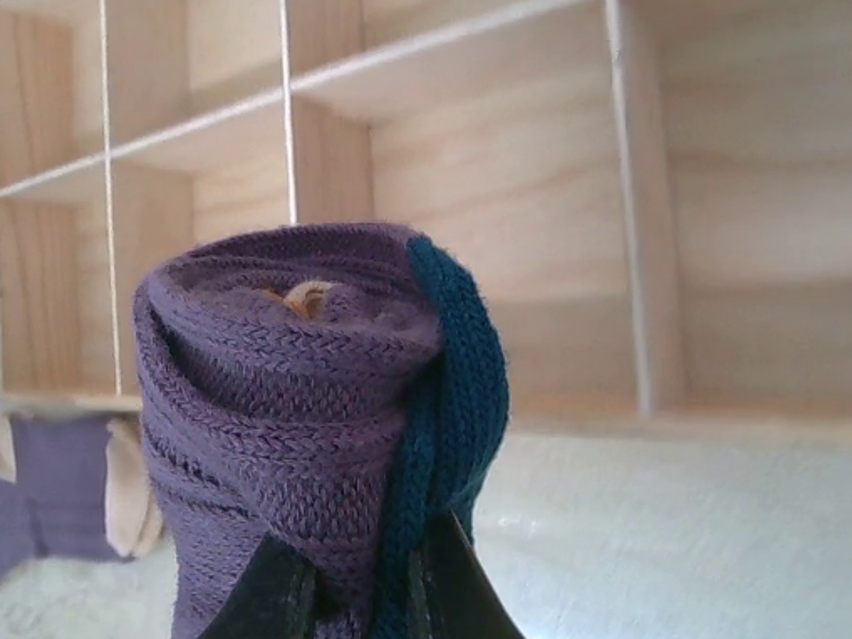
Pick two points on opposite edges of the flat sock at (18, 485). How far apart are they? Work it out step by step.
Real span: about 9.5 cm
Edge pixels: (0, 413), (37, 558)
Span in pixels = sqrt((37 - 0)^2 + (558 - 413)^2) = 150 px
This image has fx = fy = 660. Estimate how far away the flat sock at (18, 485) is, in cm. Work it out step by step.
Distance = focal length * real span / span in pixels = 660 * 9.5 / 150 = 41.8 cm
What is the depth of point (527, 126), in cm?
22.4
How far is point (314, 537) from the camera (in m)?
0.075
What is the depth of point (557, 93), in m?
0.216
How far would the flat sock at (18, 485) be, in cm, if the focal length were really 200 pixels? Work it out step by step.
Distance = focal length * real span / span in pixels = 200 * 9.5 / 150 = 12.7 cm
